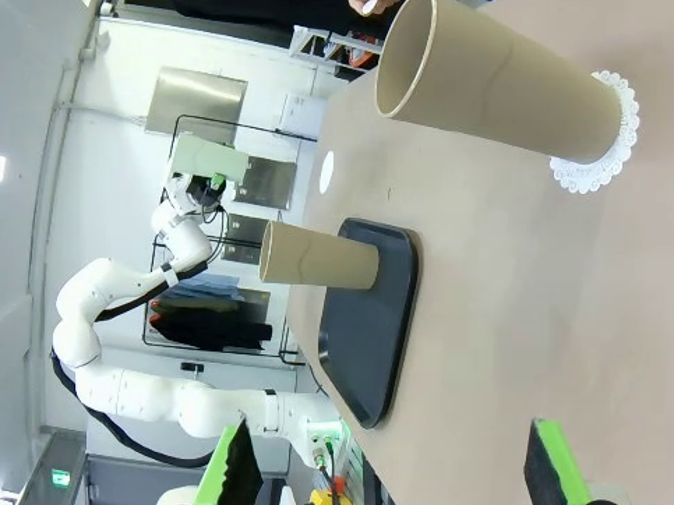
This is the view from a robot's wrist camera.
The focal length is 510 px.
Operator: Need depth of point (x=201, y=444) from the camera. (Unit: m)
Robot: 4.468 meters
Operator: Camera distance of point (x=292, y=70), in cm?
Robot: 442.7 centimeters
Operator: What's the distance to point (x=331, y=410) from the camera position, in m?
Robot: 1.141 meters
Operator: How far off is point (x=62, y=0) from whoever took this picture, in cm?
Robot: 303.3 centimeters
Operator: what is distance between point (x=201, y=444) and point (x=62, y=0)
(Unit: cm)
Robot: 400.3 centimeters
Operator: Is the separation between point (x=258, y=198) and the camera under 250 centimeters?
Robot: no
